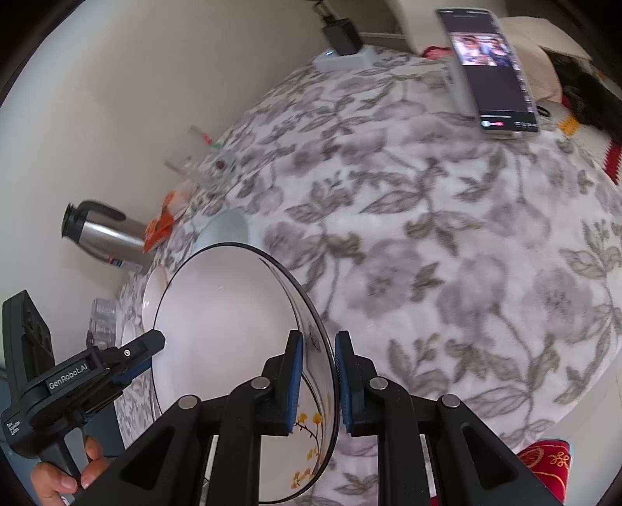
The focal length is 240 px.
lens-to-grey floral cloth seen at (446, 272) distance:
6.6 inches.
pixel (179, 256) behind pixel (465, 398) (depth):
10.5 inches.
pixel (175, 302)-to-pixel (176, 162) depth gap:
4.9 inches.
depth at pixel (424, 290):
6.9 inches.
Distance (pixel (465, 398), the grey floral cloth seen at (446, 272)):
4.0 inches.
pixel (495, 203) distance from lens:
6.1 inches.
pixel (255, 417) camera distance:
2.5 inches.
